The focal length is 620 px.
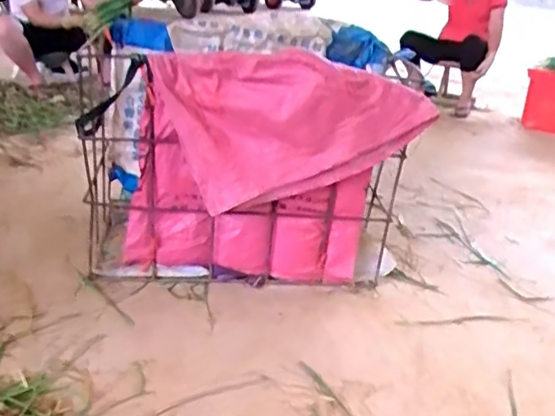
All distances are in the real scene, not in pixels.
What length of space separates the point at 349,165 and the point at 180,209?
0.411 metres

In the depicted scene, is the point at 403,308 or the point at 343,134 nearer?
the point at 343,134

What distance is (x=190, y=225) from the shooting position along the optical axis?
1.479m

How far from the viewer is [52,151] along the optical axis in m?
2.450

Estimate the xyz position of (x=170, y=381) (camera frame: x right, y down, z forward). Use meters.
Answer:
(-0.232, 0.375, 1.323)

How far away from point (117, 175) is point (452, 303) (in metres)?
1.081

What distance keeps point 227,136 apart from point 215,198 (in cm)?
15.7

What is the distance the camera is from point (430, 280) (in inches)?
67.79

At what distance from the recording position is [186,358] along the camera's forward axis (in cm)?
136.8

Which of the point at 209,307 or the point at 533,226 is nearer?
the point at 209,307

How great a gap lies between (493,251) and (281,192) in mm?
830

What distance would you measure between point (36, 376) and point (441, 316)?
38.14 inches

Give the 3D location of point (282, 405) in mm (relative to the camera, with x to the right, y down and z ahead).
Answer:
(10, 384, 1198)

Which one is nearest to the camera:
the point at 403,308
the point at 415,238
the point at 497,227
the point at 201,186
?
the point at 201,186

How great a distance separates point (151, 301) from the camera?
4.904 ft

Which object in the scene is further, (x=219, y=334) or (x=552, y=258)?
(x=552, y=258)

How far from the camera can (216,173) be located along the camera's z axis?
4.432ft

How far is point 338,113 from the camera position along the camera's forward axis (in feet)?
4.216

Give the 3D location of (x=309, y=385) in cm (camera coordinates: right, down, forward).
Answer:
(6.4, 35.6, 124.1)

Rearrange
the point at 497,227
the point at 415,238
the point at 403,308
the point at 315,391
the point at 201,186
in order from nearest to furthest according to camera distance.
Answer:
the point at 315,391 < the point at 201,186 < the point at 403,308 < the point at 415,238 < the point at 497,227

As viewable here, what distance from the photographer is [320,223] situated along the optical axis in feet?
5.024

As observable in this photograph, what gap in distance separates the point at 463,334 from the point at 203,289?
2.129 ft

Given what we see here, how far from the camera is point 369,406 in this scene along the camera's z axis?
1.235 meters
